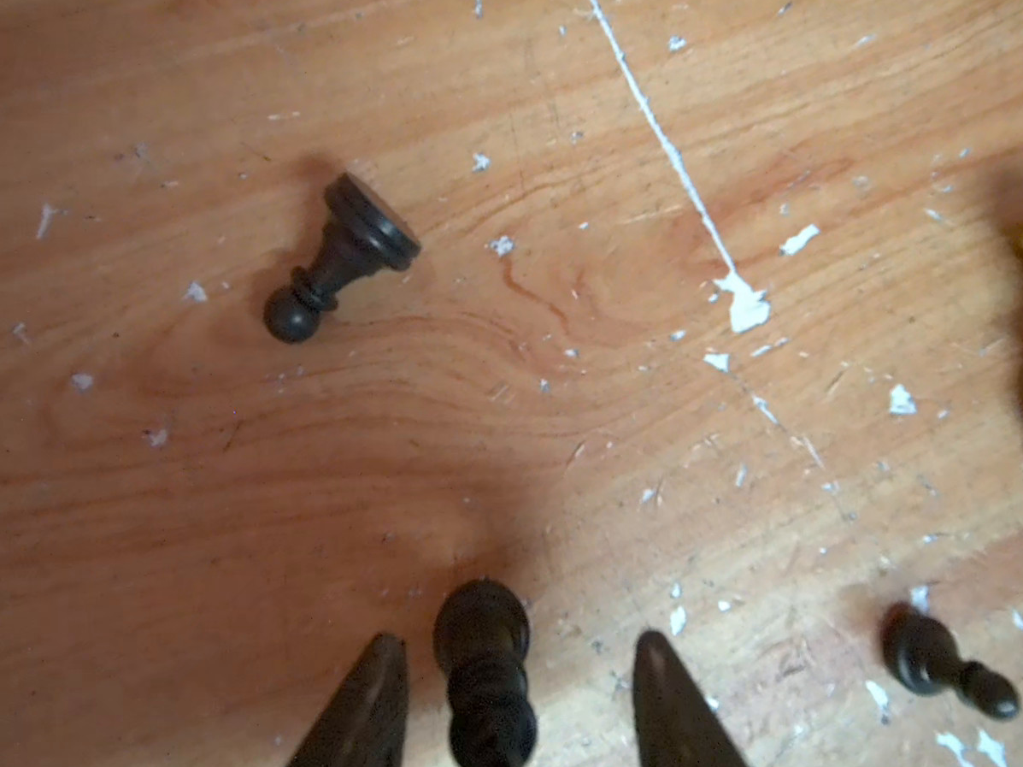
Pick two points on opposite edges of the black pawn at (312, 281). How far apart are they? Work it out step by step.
Physical size ≈ 3.3 cm
Opposite edges: (268, 326), (387, 207)
Apparent size = √((387 − 268)² + (326 − 207)²) = 168 px
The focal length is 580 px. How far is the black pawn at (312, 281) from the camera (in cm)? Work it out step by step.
Distance from the camera = focal length × physical size / apparent size = 580 × 3.3 / 168 = 11.4 cm
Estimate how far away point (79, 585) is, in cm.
11.1
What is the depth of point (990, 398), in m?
0.139
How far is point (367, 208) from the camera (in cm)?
10.6
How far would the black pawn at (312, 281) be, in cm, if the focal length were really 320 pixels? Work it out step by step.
Distance from the camera = focal length × physical size / apparent size = 320 × 3.3 / 168 = 6.3 cm
